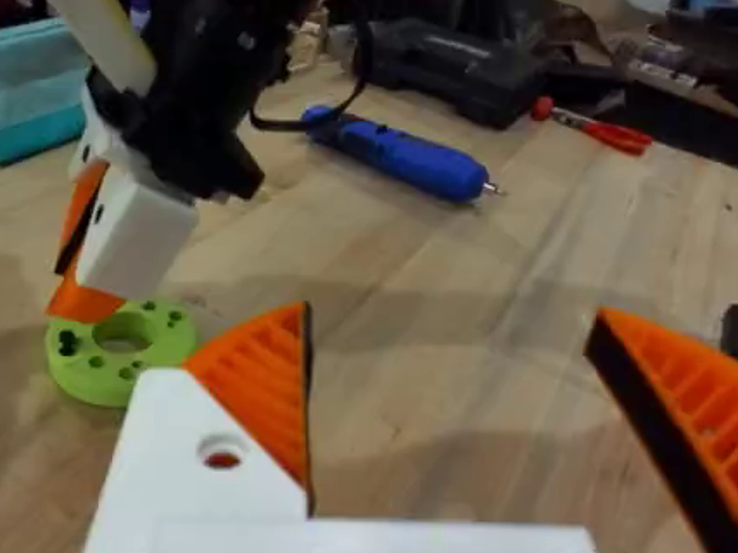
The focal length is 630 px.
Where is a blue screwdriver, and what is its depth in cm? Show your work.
Position in the image: (438, 170)
Opposite edges: (397, 177), (416, 136)
Span in pixels = √((416 - 397)² + (177 - 136)²) = 45 px
Real span ≈ 4.5 cm
Depth = focal length × real span / span in pixels = 630 × 4.5 / 45 = 63.0 cm
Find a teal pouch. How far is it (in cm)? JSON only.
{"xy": [0, 111], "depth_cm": 53.9}
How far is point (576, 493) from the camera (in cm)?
36.5
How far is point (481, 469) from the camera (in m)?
0.367
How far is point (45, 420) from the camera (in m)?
0.345
